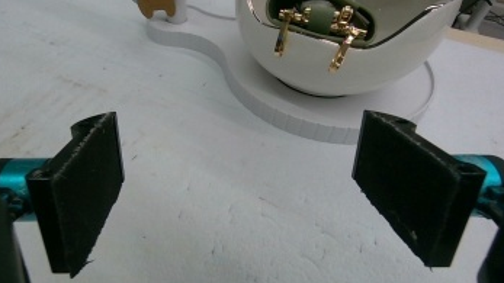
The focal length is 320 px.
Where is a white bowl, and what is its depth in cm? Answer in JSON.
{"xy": [408, 2], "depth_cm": 22.6}
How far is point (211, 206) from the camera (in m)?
0.180
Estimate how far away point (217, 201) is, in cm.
18.3
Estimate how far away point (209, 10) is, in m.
0.340
